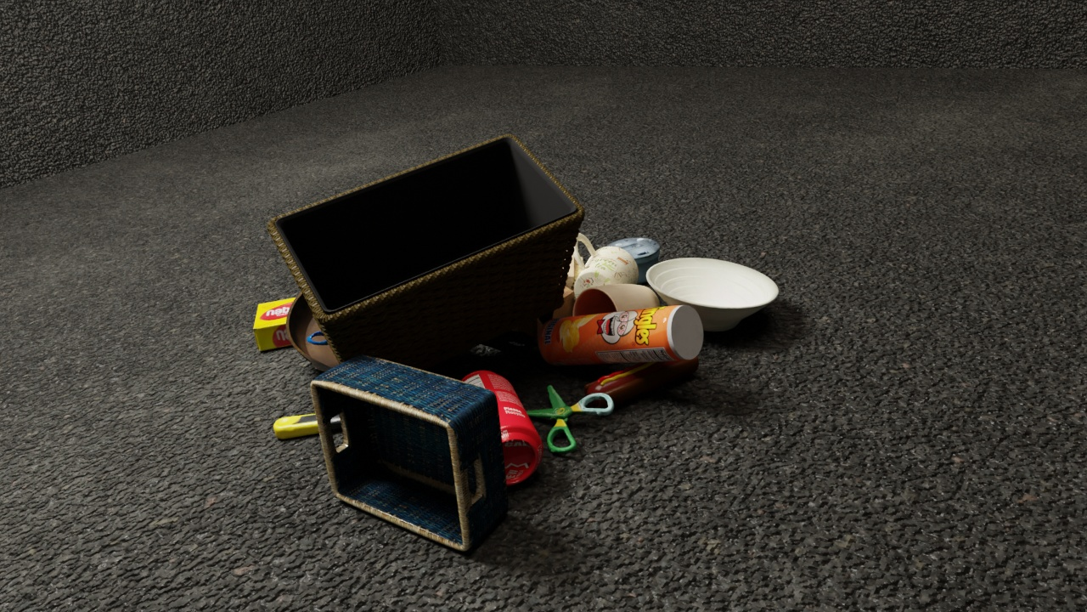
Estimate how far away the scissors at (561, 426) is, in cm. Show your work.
Opposite edges: (549, 450), (606, 393)
Actual size parallel to the image plane ≈ 9.3 cm
Apparent size = √((606 − 549)² + (450 − 393)²) = 81 px
Focal length ≈ 780 px
Depth = focal length × actual size ÷ apparent size = 780 × 9.3 ÷ 81 = 89.6 cm
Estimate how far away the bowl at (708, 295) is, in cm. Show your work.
Opposite edges: (646, 273), (778, 295)
Actual size parallel to the image plane ≈ 18.3 cm
Apparent size = √((778 − 646)² + (295 − 273)²) = 134 px
Depth = focal length × actual size ÷ apparent size = 780 × 18.3 ÷ 134 = 106.5 cm
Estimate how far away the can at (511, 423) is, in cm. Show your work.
Opposite edges: (480, 370), (526, 480)
Actual size parallel to the image plane ≈ 12.9 cm
Apparent size = √((526 − 480)² + (480 − 370)²) = 119 px
Depth = focal length × actual size ÷ apparent size = 780 × 12.9 ÷ 119 = 84.6 cm
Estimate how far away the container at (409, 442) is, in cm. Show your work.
Opposite edges: (323, 453), (502, 453)
Actual size parallel to the image plane ≈ 17.7 cm
Apparent size = 502 − 323 = 179 px
Depth = focal length × actual size ÷ apparent size = 780 × 17.7 ÷ 179 = 77.1 cm
